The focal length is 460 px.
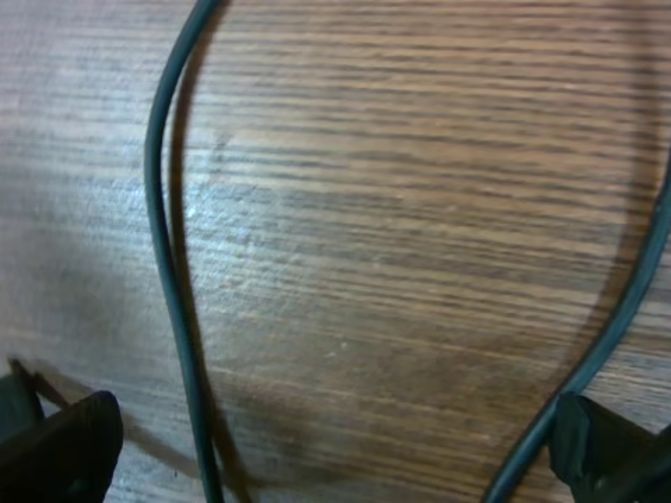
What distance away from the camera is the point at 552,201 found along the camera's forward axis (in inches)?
3.92

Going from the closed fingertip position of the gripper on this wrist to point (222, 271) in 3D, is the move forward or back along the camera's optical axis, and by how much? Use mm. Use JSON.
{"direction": "forward", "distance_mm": 20}

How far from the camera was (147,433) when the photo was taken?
0.386 ft

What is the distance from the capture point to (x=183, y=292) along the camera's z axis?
117 millimetres

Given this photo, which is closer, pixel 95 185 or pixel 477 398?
pixel 477 398

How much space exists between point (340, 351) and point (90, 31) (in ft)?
0.37

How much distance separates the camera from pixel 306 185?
0.11 metres

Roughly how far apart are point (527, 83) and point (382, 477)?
0.10m

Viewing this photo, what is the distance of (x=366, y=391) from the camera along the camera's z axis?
106 millimetres

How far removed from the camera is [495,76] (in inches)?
4.07

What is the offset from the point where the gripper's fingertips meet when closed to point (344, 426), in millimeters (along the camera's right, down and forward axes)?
(1, 7, 12)

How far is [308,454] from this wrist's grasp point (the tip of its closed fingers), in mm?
21

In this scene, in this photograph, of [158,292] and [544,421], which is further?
[158,292]

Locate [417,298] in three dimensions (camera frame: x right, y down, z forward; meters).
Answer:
(0.019, 0.011, 0.105)

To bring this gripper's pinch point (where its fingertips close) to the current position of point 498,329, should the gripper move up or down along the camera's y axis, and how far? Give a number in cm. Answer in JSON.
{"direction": "up", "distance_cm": 1.7}

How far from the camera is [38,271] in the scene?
127 mm

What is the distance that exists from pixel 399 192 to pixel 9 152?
0.368 ft

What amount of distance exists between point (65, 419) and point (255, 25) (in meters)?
0.10

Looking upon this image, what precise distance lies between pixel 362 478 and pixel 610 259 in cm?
7.4

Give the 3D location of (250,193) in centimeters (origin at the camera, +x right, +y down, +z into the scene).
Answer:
(-2.1, -1.5, 11.4)

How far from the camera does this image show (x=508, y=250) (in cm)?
10.1

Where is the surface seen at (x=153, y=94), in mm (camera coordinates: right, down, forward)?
(-49, -42, 122)

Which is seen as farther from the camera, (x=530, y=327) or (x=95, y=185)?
(x=95, y=185)

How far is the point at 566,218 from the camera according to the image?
99 millimetres
